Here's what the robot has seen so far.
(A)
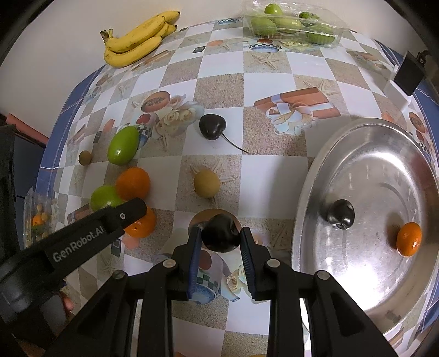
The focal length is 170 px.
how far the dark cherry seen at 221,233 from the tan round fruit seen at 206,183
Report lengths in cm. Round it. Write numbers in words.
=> five centimetres
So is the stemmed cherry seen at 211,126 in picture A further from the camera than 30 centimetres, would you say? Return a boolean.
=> false
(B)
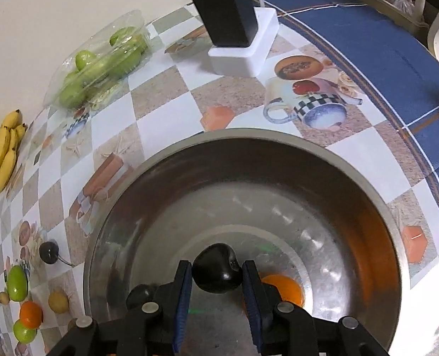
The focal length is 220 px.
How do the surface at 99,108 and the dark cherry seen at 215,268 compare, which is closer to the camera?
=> the dark cherry seen at 215,268
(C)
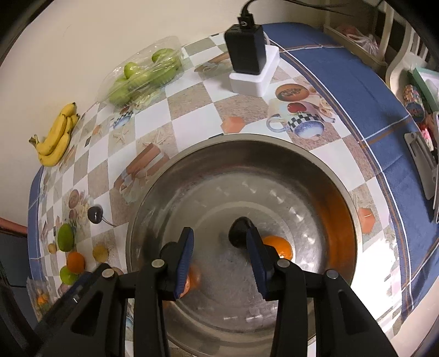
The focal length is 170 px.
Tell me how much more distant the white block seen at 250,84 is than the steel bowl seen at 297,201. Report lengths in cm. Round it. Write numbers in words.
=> three centimetres
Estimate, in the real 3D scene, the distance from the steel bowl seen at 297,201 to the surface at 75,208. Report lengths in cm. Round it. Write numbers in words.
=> thirty-eight centimetres
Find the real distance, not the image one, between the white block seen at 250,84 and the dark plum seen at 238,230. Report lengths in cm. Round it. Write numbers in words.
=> eighteen centimetres
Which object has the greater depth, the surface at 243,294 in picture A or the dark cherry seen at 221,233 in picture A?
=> the surface at 243,294 in picture A
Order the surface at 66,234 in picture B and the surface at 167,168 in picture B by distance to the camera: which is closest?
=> the surface at 167,168 in picture B
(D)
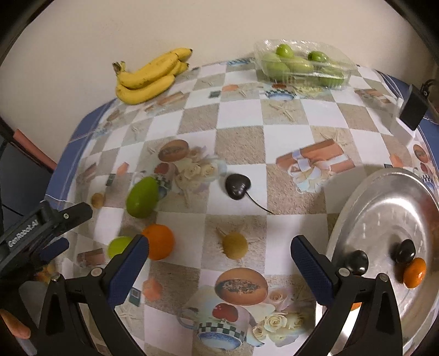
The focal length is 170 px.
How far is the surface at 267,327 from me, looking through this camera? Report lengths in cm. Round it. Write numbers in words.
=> twelve centimetres
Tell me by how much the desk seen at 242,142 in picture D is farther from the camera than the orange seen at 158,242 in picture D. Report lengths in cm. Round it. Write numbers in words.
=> six centimetres
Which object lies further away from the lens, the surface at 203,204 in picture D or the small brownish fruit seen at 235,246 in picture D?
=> the surface at 203,204 in picture D
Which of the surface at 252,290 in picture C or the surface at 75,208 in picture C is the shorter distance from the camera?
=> the surface at 252,290 in picture C
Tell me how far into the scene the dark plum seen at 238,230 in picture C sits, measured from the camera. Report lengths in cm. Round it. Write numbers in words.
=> fifteen centimetres
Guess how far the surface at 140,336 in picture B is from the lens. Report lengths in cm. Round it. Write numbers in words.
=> five centimetres
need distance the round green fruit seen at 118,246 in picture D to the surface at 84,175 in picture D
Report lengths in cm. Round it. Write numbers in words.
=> twenty-six centimetres
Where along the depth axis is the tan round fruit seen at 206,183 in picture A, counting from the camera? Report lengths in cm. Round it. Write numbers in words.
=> fifteen centimetres
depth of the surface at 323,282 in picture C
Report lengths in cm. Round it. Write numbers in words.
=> six centimetres
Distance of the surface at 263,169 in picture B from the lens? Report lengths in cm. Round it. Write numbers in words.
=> fifteen centimetres
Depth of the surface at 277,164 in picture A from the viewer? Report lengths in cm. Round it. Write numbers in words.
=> sixteen centimetres
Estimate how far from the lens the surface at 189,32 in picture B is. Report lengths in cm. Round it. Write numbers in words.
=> twenty-seven centimetres
